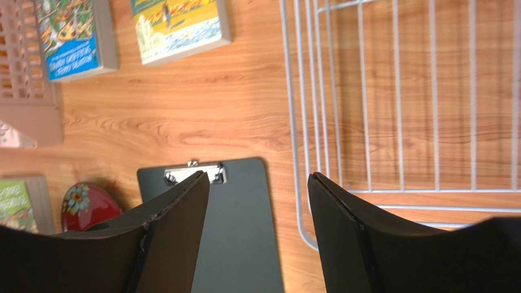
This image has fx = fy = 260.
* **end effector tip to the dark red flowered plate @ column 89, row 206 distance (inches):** 16.6
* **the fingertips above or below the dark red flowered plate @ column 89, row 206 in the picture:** above
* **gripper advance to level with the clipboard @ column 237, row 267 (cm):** 2.0
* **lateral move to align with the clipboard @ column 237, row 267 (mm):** left 26
